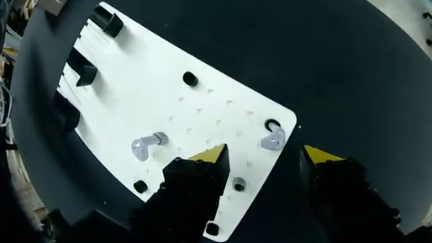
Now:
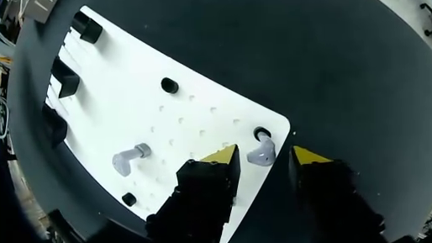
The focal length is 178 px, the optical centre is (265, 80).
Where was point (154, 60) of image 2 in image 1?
[175, 56]
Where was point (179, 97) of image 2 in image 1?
[198, 90]
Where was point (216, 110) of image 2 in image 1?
[232, 103]
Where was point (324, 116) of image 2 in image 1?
[326, 112]
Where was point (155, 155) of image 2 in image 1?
[172, 143]
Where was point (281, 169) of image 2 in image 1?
[287, 159]
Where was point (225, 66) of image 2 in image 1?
[241, 64]
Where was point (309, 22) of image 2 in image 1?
[315, 29]
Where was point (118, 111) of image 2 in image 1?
[137, 101]
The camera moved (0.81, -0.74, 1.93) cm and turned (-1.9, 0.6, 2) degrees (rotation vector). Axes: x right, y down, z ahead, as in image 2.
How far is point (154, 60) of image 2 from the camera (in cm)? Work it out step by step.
Match in image 1: (175, 56)
Lens distortion: too large to triangulate
Depth ≈ 13.1 cm
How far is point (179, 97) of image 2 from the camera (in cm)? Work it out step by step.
Match in image 1: (198, 90)
Lens distortion: too large to triangulate
Depth ≈ 12.9 cm
